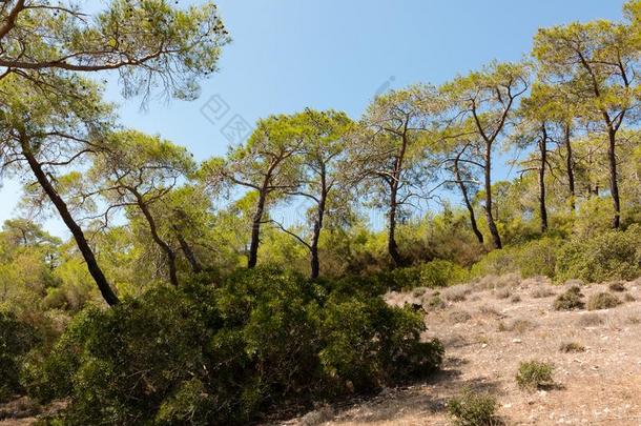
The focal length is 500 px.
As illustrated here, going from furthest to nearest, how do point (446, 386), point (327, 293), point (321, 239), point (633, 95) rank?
point (321, 239)
point (633, 95)
point (327, 293)
point (446, 386)

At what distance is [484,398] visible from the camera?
5352 millimetres

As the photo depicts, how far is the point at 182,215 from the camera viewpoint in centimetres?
1758

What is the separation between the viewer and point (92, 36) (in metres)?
8.38

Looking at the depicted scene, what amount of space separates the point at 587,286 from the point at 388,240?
1128cm

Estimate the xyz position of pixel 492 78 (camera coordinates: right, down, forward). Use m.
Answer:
(7.10, -5.56, 20.75)

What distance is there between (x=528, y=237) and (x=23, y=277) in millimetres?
21165

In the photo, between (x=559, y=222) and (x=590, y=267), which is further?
(x=559, y=222)

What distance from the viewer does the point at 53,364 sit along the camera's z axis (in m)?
7.45

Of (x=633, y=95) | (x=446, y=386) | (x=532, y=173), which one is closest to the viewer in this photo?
(x=446, y=386)

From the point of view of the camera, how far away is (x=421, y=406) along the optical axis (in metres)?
6.30

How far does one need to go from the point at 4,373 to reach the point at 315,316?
654cm

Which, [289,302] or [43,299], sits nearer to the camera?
[289,302]

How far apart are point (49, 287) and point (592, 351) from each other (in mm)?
23013

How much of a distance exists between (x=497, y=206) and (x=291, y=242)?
15713 mm

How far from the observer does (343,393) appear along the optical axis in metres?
7.63

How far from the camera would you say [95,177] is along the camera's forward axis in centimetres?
1577

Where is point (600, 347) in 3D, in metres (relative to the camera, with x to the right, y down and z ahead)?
(4.08, 1.96, 7.32)

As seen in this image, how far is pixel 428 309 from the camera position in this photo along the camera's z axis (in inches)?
515

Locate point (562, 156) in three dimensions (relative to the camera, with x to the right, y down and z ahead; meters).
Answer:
(11.55, -2.71, 23.94)

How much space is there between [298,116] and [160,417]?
14.2 meters

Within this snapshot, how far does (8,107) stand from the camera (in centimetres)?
1016

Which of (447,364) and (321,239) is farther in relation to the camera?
(321,239)
